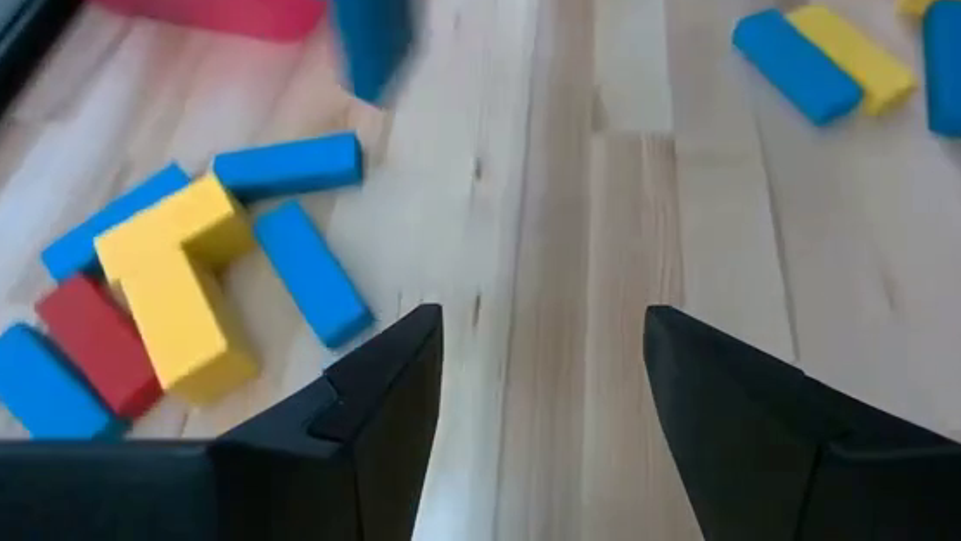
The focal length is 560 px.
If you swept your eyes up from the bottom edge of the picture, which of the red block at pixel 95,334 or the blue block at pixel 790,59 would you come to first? the red block
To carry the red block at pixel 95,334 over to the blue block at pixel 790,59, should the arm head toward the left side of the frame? no
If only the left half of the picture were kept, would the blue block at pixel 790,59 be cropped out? yes
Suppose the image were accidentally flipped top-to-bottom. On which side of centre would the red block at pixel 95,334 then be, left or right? left
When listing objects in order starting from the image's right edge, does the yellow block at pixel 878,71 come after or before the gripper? before
